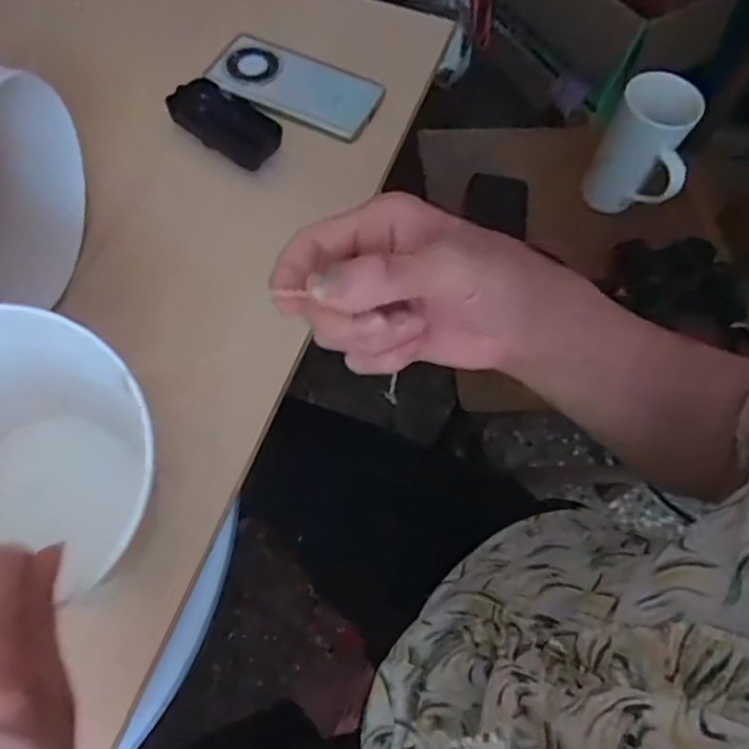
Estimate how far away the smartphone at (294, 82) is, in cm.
60.4
